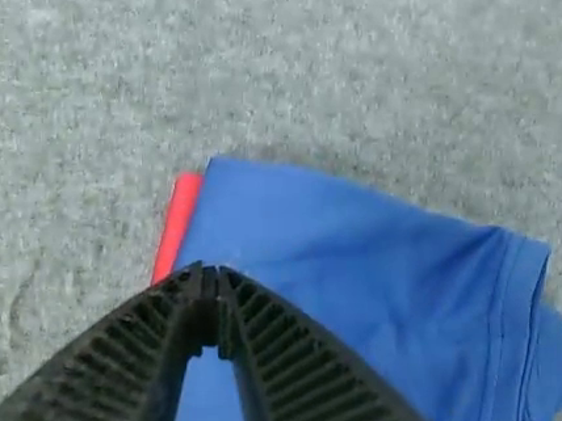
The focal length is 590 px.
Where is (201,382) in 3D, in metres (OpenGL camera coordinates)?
(-0.034, -0.073, -0.257)

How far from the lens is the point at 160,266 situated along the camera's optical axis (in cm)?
29.0

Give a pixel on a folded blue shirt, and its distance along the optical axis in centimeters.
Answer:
(393, 278), 27.9 centimeters

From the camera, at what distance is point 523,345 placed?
0.283 metres

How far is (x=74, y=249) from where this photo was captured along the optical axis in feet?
0.963

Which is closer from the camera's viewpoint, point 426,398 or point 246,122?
point 426,398

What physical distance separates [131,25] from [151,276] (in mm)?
136

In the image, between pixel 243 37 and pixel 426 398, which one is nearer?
pixel 426 398

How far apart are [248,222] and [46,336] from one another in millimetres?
112

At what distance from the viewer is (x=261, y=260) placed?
27.1 centimetres

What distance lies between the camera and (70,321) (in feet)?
0.940

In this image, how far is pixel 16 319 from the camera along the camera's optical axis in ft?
0.931

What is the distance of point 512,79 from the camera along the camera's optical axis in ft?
1.124

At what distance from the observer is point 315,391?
9.6 centimetres

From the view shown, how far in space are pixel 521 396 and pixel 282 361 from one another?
0.715 ft

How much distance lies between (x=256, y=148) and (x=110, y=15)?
108mm

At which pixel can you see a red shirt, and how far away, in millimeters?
(179, 227), 292 millimeters

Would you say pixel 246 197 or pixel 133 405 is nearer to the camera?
pixel 133 405

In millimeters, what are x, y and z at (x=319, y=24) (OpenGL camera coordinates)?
(22, 105, -332)
